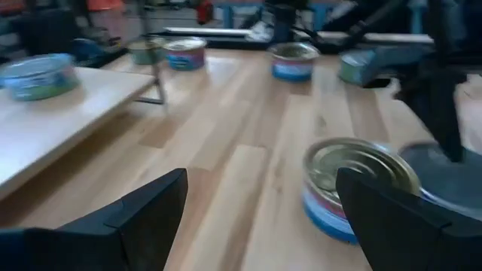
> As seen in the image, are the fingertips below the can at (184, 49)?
Yes
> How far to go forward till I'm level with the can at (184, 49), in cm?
Approximately 40.5 centimeters
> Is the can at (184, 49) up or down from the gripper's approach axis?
Up
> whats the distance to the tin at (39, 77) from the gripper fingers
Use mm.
Approximately 342 millimeters
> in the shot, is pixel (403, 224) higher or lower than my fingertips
Lower
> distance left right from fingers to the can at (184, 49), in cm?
12.4 centimeters left
